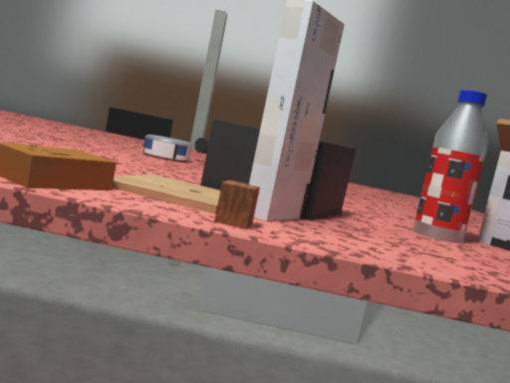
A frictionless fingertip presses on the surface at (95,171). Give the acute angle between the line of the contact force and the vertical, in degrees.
90
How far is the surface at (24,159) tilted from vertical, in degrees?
1
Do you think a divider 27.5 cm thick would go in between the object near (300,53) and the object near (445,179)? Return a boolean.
False
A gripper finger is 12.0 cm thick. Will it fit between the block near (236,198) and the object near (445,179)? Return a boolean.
True
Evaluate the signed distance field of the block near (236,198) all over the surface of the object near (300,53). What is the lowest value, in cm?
3.0
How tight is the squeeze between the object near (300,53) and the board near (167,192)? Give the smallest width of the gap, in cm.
1.7
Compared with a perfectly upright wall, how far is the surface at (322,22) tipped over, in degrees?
0
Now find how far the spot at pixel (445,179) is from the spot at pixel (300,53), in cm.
24.3
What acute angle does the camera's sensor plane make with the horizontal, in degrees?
83
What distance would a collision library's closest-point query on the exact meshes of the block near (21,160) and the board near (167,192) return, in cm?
0.4
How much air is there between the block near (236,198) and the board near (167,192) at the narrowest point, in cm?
1.2
